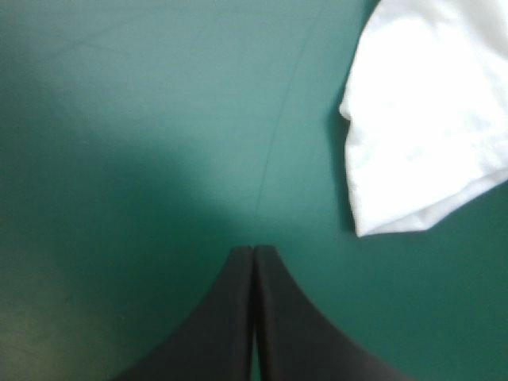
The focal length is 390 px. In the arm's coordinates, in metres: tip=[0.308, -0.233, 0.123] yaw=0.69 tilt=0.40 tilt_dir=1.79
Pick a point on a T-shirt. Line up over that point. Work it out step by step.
T-shirt: at (429, 119)
Going straight down, the gripper lands at: (233, 244)
Error right in the picture ≈ 0.089 m
Error up in the picture ≈ 0.053 m
Picture right, in the arm's axes = (cos(yaw), sin(yaw)) = (cos(0.69), sin(0.69)) = (0.771, 0.637)
Picture up, in the arm's axes = (-sin(yaw), cos(yaw)) = (-0.637, 0.771)
Move = error right * picture right + error up * picture up = 0.089 * (0.771, 0.637) + 0.053 * (-0.637, 0.771) = (0.035, 0.098) m
Target = tip + move = (0.308, -0.233) + (0.035, 0.098) = (0.343, -0.135) m
Length of the move = sqrt(0.035^2 + 0.098^2) = 0.104 m
Lined up before the move (within 0.02 m)? 0.104 >= 0.02, so no
